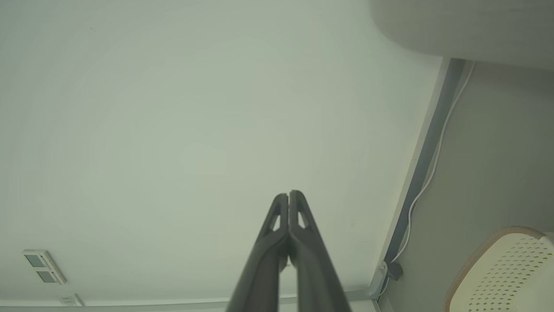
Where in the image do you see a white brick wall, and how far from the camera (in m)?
I can't see the white brick wall here.
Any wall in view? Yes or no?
yes
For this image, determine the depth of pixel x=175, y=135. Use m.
0.651 metres
